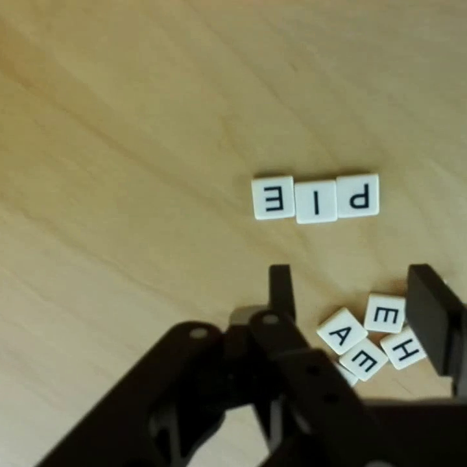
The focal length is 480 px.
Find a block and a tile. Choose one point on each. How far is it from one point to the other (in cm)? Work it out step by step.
Block: at (342, 331), depth ≈ 23.5 cm
Tile: at (316, 209), depth ≈ 21.4 cm
Offset in the image plane ≈ 6.1 cm
Depth offset = 23.5 - 21.4 = 2.1 cm
Straight-line distance = sqrt(offset in the image plane^2 + depth offset^2) = sqrt(6.1^2 + 2.1^2) = 6.5 cm
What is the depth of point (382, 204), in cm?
21.7
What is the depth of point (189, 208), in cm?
21.9
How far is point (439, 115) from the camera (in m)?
0.204
